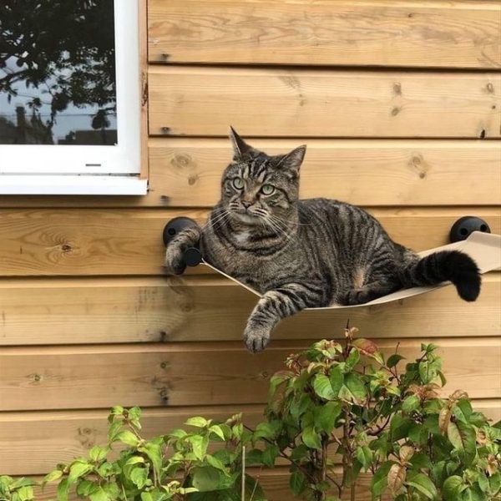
What's the distance from my viewpoint to the tabby cat? 1.31 meters.
